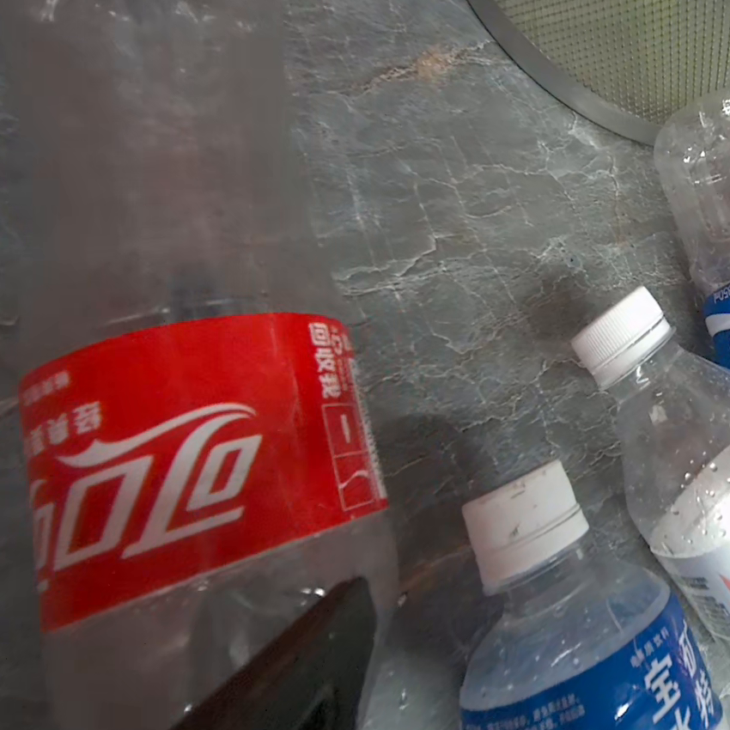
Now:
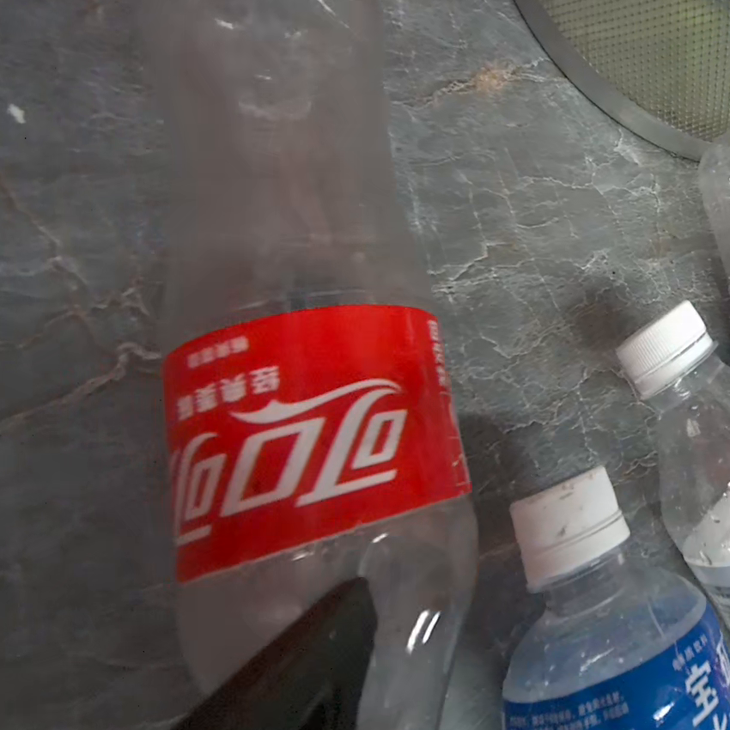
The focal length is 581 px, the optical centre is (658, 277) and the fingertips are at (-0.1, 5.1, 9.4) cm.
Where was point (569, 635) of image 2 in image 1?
[527, 637]
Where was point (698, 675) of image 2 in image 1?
[659, 669]
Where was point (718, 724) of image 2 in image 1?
[680, 718]
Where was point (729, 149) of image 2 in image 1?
[683, 128]
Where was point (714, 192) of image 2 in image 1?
[671, 173]
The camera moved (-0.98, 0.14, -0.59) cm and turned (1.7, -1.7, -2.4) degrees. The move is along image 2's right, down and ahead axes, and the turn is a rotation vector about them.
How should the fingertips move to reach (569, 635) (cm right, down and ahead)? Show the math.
Match in image 1: (527, 637)
Lens distortion: small
Corrected for the turn = (527, 637) rotated by (-1.7, 1.7, 2.4) degrees = (527, 653)
Parallax in x = 527 − 569 = -42 px
Pixels from centre = 527 − 658 = -131 px
Depth = (focal length × move right − pixels from centre × move ahead) / parallax = (581 × (-0.98) − (-131) × (-0.59)) / (-42) = (-569.38 − 77.29) / (-42) = -646.67 / (-42) = 15.4 cm
Right of the camera ≈ -2.4 cm
Down from the camera ≈ 8.9 cm
From the fingertips = (right, down, depth) − fingertips = (-2.4, 8.9, 15.4) − (-0.1, 5.1, 9.4) = (-2.3, 3.8, 6.0) cm
Would the fingertips close on that exact spot? no
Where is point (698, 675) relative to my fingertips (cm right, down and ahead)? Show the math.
Match in image 1: (659, 669)
Lens distortion: small
Corrected for the turn = (659, 669) rotated by (-1.7, 1.7, 2.4) degrees = (659, 695)
Parallax in x = 659 − 698 = -39 px
Pixels from centre = 659 − 658 = 1 px
Depth = (focal length × move right − pixels from centre × move ahead) / parallax = (581 × (-0.98) − 1 × (-0.59)) / (-39) = (-569.38 − (-0.59)) / (-39) = -568.79 / (-39) = 14.6 cm
Right of the camera ≈ 1.0 cm
Down from the camera ≈ 9.4 cm
From the fingertips = (right, down, depth) − fingertips = (1.0, 9.4, 14.6) − (-0.1, 5.1, 9.4) = (1.1, 4.3, 5.2) cm
Would the fingertips close on that exact spot? no
